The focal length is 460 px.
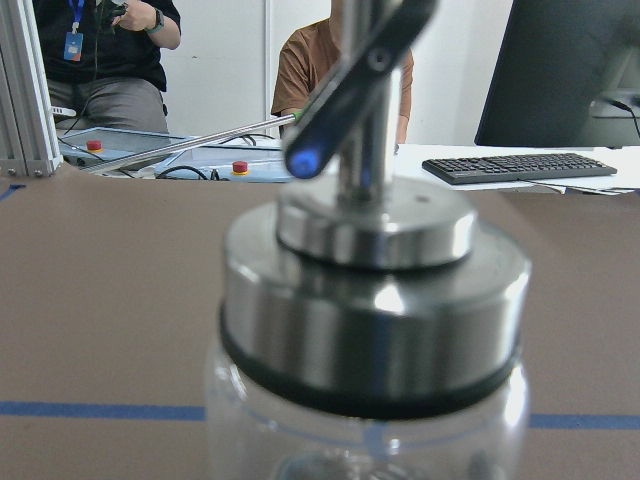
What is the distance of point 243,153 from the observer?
3.410 ft

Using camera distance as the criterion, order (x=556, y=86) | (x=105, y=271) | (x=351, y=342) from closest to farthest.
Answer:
(x=351, y=342), (x=105, y=271), (x=556, y=86)

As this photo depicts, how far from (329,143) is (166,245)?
11.99 inches

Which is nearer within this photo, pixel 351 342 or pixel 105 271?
pixel 351 342

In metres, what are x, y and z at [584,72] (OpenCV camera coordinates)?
(0.391, -0.247, 0.686)

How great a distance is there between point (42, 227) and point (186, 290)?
20.3 cm

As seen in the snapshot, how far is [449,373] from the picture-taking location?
0.192 meters

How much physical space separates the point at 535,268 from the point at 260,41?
2207mm

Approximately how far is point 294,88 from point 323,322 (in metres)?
1.431

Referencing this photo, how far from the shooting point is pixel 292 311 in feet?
0.603

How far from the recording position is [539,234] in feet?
1.656

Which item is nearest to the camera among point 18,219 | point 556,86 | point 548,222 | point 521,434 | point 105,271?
point 521,434

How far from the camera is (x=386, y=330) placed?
17.7 cm

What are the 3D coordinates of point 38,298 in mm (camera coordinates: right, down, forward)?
(-214, 45, 349)

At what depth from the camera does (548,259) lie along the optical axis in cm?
45.0

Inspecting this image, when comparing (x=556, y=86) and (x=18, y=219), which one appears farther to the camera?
(x=556, y=86)

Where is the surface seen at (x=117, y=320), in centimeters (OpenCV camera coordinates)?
(-14.5, 5.8, 32.9)

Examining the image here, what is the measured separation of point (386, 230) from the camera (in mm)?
187

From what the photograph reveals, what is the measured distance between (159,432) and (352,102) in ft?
0.635

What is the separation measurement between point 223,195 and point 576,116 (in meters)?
0.558

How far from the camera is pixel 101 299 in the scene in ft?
1.154

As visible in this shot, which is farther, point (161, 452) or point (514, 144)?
point (514, 144)

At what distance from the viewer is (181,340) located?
12.30 inches
